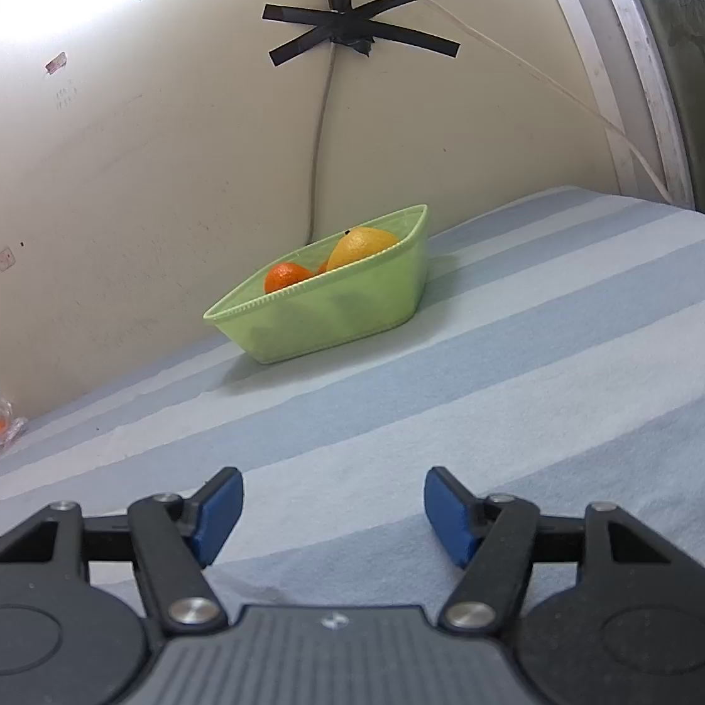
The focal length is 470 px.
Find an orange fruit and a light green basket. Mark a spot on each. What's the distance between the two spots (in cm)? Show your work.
Orange fruit: at (281, 275), depth ~ 31.0 cm
Light green basket: at (372, 295), depth ~ 29.1 cm
Offset across the image ~ 6.2 cm
Depth offset = 31.0 - 29.1 = 1.9 cm
Straight-line distance = sqrt(offset across the image**2 + depth offset**2) = sqrt(6.2**2 + 1.9**2) = 6.5 cm
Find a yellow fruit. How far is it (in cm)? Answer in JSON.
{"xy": [362, 241], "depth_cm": 31.3}
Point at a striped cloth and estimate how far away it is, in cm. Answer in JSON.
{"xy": [648, 357], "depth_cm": 16.9}
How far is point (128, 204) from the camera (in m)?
0.465
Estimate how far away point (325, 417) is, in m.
0.246
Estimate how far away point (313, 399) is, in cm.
26.8
